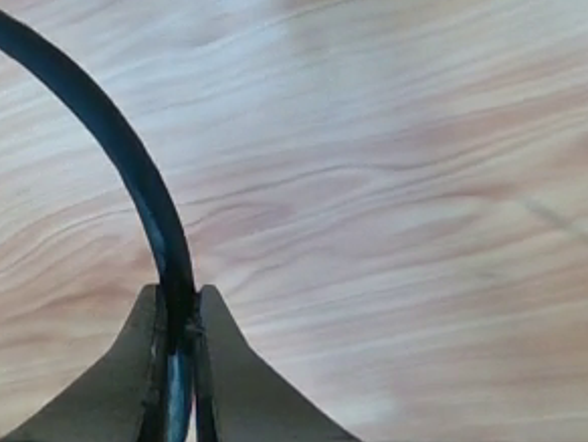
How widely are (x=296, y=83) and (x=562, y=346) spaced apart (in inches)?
4.29

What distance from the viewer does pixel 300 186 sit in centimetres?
21.2

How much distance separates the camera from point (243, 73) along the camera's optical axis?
0.634 ft

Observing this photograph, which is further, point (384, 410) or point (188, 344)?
point (384, 410)

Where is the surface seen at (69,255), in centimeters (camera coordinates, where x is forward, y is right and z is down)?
(24.1, -7.1, 1.1)

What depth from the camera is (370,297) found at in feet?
0.761

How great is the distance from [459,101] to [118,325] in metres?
0.134

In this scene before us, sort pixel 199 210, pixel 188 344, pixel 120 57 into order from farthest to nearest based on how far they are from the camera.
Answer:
pixel 199 210 > pixel 120 57 > pixel 188 344

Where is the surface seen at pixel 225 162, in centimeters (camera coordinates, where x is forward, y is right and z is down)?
(21.0, -1.9, -1.6)

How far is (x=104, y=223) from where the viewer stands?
230mm

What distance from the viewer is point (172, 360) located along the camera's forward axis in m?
0.119

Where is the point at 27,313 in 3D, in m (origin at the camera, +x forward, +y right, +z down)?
(0.261, -0.092, 0.032)

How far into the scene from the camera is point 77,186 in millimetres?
223

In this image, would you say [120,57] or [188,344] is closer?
[188,344]

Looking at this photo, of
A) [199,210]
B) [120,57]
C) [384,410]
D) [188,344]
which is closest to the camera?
[188,344]

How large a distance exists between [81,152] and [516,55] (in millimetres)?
115

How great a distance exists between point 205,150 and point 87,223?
0.159ft

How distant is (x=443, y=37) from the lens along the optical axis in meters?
0.181

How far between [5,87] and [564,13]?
140 millimetres

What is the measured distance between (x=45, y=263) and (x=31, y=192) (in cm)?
2.8

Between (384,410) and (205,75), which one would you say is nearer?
(205,75)

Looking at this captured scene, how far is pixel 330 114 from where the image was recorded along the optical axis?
0.645ft

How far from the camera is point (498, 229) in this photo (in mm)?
211
